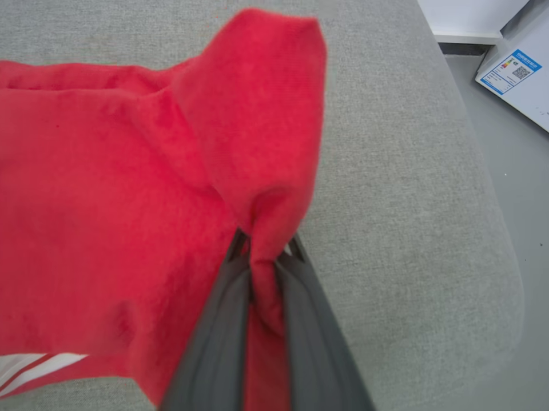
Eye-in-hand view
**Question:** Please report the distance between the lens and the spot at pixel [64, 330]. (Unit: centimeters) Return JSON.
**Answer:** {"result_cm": 12.8}

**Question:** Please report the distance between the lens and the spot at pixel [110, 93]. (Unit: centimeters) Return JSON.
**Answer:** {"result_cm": 14.4}

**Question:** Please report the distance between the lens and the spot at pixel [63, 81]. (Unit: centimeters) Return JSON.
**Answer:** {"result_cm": 15.3}

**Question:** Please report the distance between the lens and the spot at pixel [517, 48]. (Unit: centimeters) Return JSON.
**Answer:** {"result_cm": 69.1}

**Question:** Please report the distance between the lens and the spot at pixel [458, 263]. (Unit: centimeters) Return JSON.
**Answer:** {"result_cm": 20.9}

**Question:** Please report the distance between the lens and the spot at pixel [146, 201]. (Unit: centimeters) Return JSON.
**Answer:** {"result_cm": 14.1}

